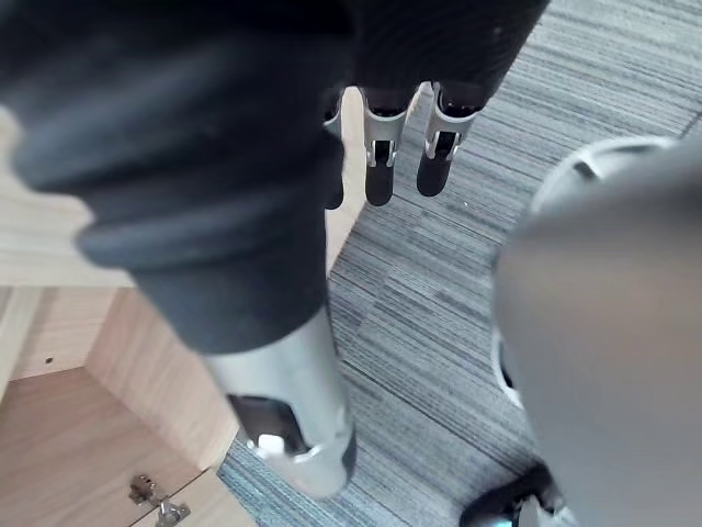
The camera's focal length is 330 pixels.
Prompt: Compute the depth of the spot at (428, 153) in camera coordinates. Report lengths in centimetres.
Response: About 17.1 cm

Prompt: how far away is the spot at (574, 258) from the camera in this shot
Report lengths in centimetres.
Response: About 10.9 cm

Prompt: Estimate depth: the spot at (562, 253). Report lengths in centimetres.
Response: About 11.3 cm

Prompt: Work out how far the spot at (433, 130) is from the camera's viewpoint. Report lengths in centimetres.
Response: About 15.0 cm

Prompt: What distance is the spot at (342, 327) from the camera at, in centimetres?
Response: About 61.6 cm

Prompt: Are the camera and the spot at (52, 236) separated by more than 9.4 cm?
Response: Yep

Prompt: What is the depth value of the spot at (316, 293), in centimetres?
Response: About 6.1 cm

